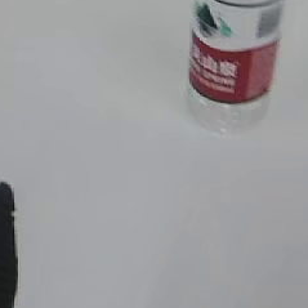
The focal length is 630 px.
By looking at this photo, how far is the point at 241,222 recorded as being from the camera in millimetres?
418

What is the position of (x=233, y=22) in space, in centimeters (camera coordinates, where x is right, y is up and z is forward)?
(5.0, 8.1, 38.4)

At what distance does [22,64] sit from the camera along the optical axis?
20.62 inches

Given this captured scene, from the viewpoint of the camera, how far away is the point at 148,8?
573 mm

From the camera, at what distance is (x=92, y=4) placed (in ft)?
1.891

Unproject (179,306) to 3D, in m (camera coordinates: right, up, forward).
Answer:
(0.015, -0.087, 0.381)

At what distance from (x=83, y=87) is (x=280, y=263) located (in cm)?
21.0

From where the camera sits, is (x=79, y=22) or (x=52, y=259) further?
(x=79, y=22)

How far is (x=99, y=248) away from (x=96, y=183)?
0.051 m

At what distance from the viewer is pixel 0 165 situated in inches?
17.84

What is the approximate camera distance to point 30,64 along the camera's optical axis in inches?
20.62

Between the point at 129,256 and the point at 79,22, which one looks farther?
the point at 79,22

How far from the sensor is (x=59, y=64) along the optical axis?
1.716ft

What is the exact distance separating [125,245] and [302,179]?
13.0cm

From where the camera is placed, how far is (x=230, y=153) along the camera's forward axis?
456mm

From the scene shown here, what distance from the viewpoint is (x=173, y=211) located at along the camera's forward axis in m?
0.424

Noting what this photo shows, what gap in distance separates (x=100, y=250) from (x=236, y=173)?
10.8 cm

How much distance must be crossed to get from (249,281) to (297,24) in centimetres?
26.2

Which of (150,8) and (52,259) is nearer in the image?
(52,259)

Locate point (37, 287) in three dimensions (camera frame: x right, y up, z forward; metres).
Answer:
(-0.068, -0.078, 0.392)

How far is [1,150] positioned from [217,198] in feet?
0.520
